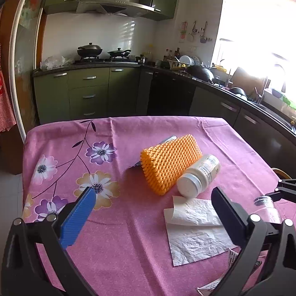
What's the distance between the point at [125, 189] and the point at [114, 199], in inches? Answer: 1.0 inches
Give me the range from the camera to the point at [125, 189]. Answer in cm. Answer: 20.6 centimetres
